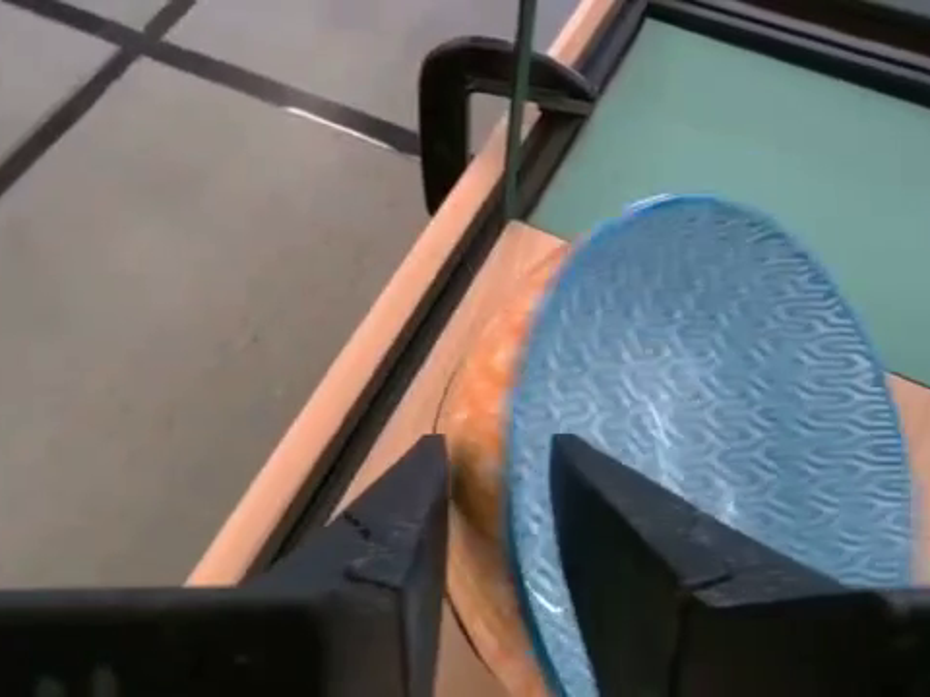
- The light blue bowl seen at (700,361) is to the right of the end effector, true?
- Yes
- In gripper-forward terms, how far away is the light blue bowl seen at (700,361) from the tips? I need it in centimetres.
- About 6.2 cm.
